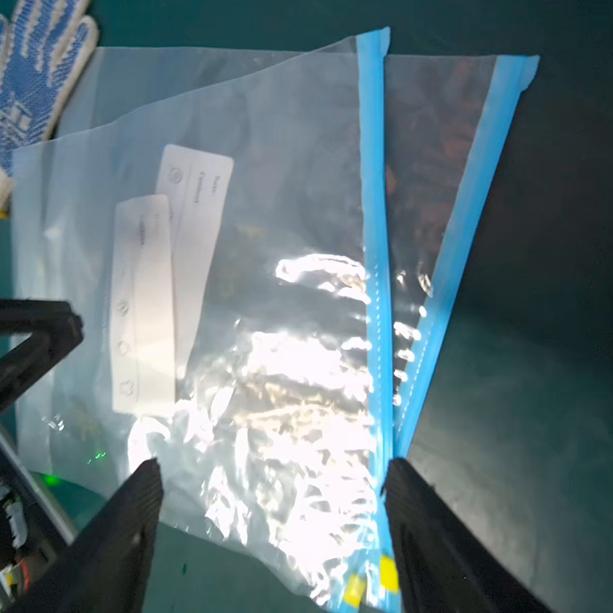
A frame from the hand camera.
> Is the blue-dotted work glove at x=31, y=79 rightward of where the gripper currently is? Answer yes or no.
no
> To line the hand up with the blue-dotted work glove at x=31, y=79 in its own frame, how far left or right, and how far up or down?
To center the blue-dotted work glove at x=31, y=79 on the tool axis, the gripper moves 220 mm to the left and 107 mm up.
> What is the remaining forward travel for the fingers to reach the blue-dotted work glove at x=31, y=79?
The gripper's remaining advance to be level with the blue-dotted work glove at x=31, y=79 is 298 mm.
